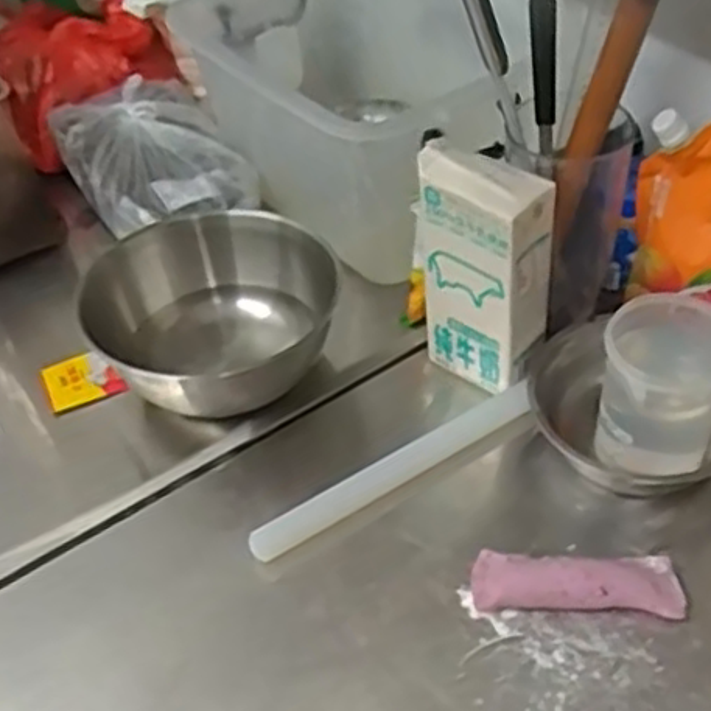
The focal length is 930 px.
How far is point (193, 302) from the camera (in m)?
0.78
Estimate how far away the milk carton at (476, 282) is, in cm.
78.9
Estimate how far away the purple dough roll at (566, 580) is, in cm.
69.9
